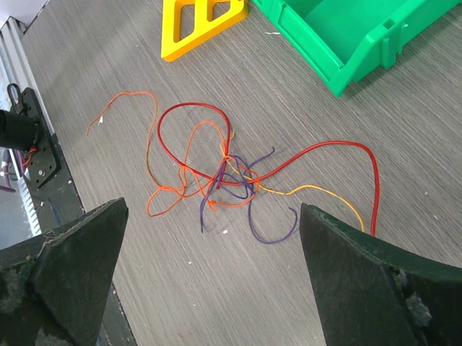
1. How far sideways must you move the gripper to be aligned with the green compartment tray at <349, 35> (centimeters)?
I'd say 14 centimeters to the right.
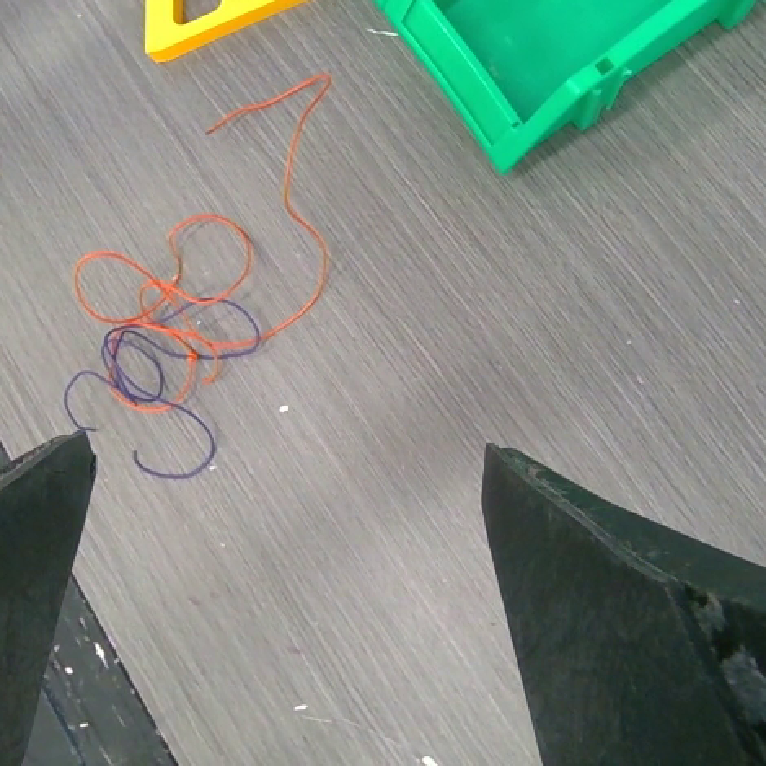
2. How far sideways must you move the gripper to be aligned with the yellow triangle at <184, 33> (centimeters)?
I'd say 7 centimeters to the left.
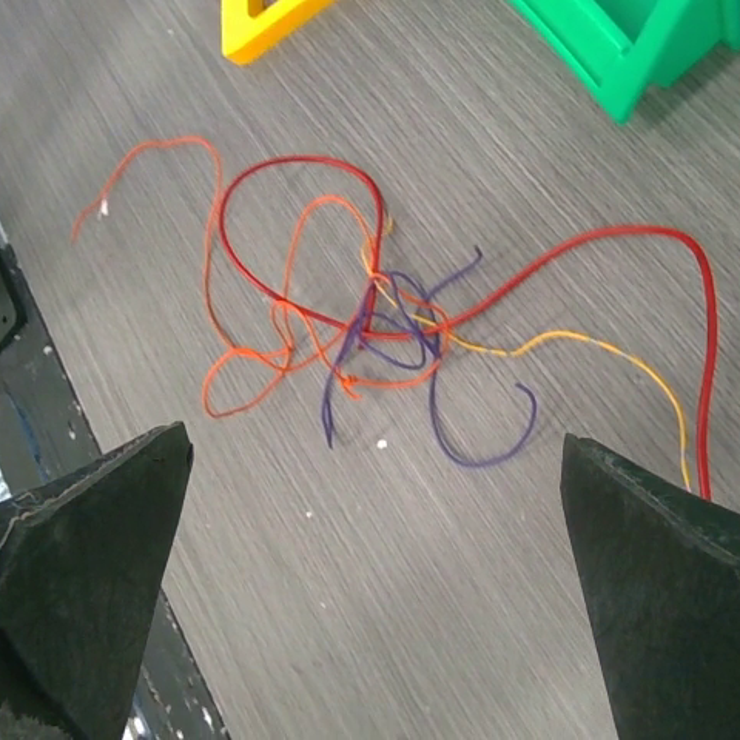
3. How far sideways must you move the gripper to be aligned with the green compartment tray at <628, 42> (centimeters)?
I'd say 10 centimeters to the right.
